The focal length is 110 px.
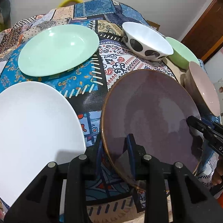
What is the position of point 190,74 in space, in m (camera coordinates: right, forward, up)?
(0.166, 0.167, 0.080)

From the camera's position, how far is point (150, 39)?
0.240 m

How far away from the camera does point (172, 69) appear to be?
22.5cm

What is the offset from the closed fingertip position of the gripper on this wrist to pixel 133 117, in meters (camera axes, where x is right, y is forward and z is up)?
(0.022, 0.005, 0.027)

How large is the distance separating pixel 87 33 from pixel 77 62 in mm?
111

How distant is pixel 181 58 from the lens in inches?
8.63

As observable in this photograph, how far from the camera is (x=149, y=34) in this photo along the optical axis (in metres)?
0.235

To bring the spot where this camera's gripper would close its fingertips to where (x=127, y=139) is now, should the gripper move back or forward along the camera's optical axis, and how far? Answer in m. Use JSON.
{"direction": "back", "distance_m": 0.021}

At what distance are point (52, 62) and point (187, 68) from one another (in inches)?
13.86

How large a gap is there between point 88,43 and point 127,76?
0.127 m

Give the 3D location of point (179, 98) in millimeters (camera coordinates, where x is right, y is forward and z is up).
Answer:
(128, 171, 25)

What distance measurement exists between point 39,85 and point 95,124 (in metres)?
0.103

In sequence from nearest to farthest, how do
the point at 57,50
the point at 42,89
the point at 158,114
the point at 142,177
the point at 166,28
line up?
the point at 142,177, the point at 42,89, the point at 158,114, the point at 57,50, the point at 166,28

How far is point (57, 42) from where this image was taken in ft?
0.597

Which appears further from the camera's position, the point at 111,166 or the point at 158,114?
the point at 158,114

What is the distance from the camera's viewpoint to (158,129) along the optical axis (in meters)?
0.141

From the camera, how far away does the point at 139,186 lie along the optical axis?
0.090 metres

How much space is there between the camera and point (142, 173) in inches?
2.42

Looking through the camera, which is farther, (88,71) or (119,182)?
(88,71)

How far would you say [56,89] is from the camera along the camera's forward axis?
0.465 feet

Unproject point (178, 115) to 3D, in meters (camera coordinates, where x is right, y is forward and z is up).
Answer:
(0.120, 0.161, -0.007)

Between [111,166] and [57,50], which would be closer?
[111,166]

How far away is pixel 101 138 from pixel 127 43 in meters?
0.210

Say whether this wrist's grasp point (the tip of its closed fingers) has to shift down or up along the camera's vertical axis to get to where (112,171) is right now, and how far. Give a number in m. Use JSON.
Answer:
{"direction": "down", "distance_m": 0.037}

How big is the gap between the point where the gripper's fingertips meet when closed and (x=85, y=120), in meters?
0.046

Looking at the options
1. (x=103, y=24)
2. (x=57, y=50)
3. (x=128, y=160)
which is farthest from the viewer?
(x=103, y=24)

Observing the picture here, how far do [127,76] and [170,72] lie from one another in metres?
0.138
